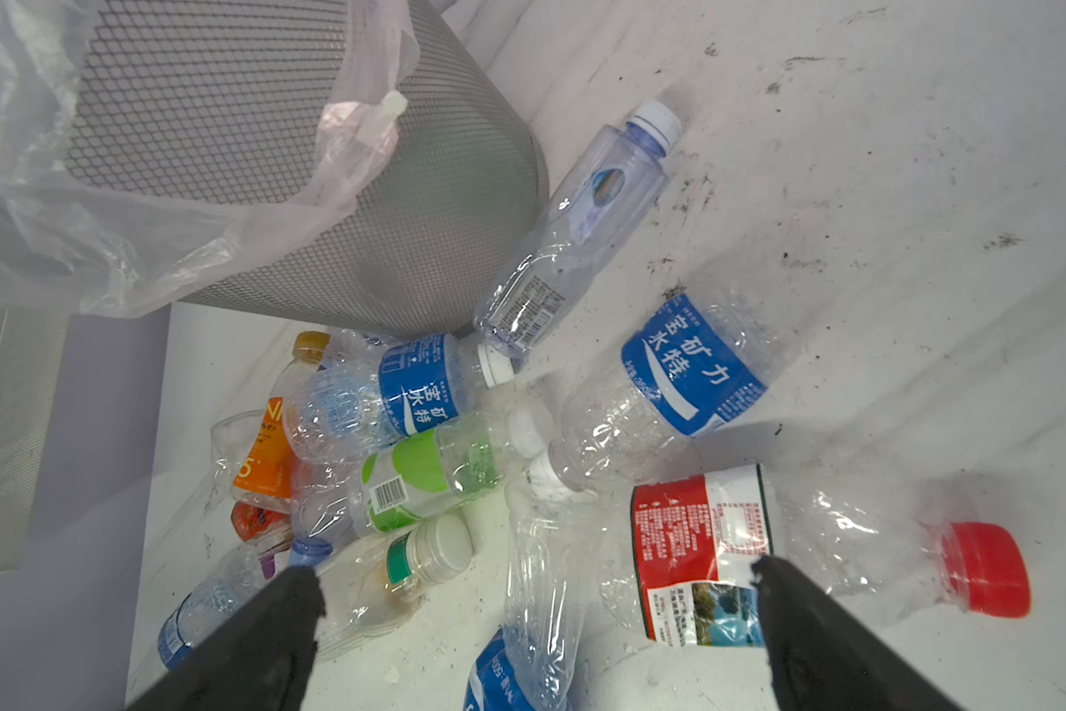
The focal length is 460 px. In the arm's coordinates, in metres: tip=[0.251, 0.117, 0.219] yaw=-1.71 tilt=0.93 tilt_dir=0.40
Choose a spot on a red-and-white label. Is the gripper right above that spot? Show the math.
Red-and-white label: pixel (700, 535)
Where the gripper would land: (713, 516)
Offset right in the image ≈ -0.007 m
Offset up in the image ≈ -0.009 m
Image right, in the arm's axes = (cos(yaw), sin(yaw)) = (cos(-1.71), sin(-1.71)) = (-0.139, -0.990)
Image up, in the arm's axes = (-sin(yaw), cos(yaw)) = (0.990, -0.139)
Move = offset right × image right + offset up × image up = -0.007 × (-0.139, -0.990) + (-0.009) × (0.990, -0.139) = (-0.008, 0.008) m
Goal = tip + move = (0.251, 0.117) + (-0.008, 0.008) = (0.243, 0.125) m
Distance to move = √((-0.008)² + 0.008²) = 0.011 m
Lined up (within 0.02 m)? 0.011 < 0.02, so yes
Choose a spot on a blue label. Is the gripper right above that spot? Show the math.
Blue label: pixel (682, 366)
Where the gripper would land: (713, 516)
Offset right in the image ≈ -0.003 m
Offset up in the image ≈ 0.065 m
Image right, in the arm's axes = (cos(yaw), sin(yaw)) = (cos(-1.71), sin(-1.71)) = (-0.139, -0.990)
Image up, in the arm's axes = (-sin(yaw), cos(yaw)) = (0.990, -0.139)
Move = offset right × image right + offset up × image up = -0.003 × (-0.139, -0.990) + 0.065 × (0.990, -0.139) = (0.065, -0.006) m
Goal = tip + move = (0.251, 0.117) + (0.065, -0.006) = (0.316, 0.111) m
Distance to move = √(0.065² + (-0.006)²) = 0.065 m
Lined up (within 0.02 m)? 0.065 ≥ 0.02, so no
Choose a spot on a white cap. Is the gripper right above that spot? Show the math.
White cap: pixel (655, 118)
Where the gripper would land: (713, 516)
Offset right in the image ≈ -0.010 m
Offset up in the image ≈ 0.217 m
Image right, in the arm's axes = (cos(yaw), sin(yaw)) = (cos(-1.71), sin(-1.71)) = (-0.139, -0.990)
Image up, in the arm's axes = (-sin(yaw), cos(yaw)) = (0.990, -0.139)
Move = offset right × image right + offset up × image up = -0.010 × (-0.139, -0.990) + 0.217 × (0.990, -0.139) = (0.216, -0.020) m
Goal = tip + move = (0.251, 0.117) + (0.216, -0.020) = (0.467, 0.097) m
Distance to move = √(0.216² + (-0.020)²) = 0.217 m
Lined up (within 0.02 m)? 0.217 ≥ 0.02, so no
